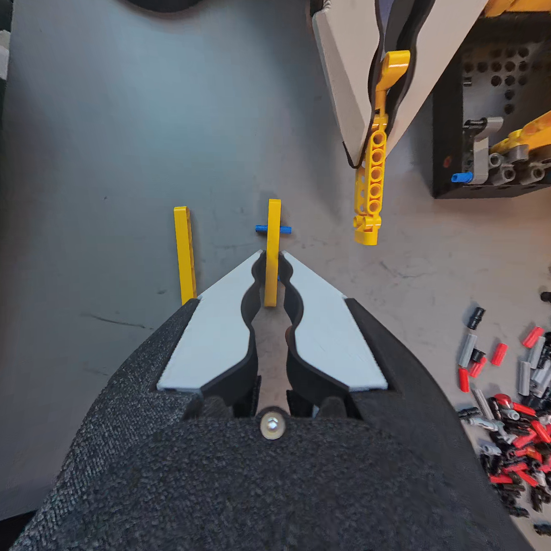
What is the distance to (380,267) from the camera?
16.2cm

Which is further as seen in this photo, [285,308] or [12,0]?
[12,0]

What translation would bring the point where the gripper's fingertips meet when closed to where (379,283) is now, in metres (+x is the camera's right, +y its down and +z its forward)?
(0.073, 0.020, 0.009)

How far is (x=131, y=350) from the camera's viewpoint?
0.159 metres

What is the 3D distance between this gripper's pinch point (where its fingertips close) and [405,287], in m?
0.095

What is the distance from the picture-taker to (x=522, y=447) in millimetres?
162

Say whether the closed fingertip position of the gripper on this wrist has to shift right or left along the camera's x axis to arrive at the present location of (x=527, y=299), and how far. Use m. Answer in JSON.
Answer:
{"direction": "right", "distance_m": 0.179}

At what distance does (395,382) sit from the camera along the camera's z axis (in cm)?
6.4

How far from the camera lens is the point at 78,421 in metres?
0.160

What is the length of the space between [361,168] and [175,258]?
129 millimetres

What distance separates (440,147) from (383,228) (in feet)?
0.204

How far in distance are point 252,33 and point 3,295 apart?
24.2 cm

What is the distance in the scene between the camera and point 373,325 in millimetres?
83

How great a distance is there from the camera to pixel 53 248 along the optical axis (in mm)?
155

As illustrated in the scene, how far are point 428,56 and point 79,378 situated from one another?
0.864ft

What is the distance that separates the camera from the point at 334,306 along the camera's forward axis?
0.299ft

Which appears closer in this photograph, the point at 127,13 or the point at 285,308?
the point at 285,308

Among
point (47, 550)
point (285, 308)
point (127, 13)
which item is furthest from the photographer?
point (127, 13)

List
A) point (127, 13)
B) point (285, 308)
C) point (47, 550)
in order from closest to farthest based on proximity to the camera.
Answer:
point (47, 550) < point (285, 308) < point (127, 13)

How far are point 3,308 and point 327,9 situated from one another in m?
0.245

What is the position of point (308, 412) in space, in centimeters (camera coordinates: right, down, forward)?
(2.4, 9.6, 16.3)

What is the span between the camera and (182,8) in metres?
0.150

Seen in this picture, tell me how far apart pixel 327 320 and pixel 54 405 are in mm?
200

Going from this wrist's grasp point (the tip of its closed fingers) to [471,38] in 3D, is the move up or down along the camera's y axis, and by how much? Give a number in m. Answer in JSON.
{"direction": "up", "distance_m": 0.123}

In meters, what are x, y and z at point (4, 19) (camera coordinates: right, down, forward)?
(-0.177, -0.168, 0.152)

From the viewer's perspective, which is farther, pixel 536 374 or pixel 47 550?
pixel 536 374

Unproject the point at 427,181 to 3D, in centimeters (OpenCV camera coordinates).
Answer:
(10.5, -6.5, 16.0)
